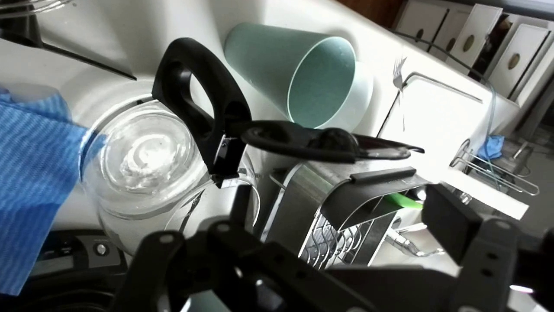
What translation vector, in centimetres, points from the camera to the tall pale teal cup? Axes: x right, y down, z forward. (1.3, -7.8, 26.3)
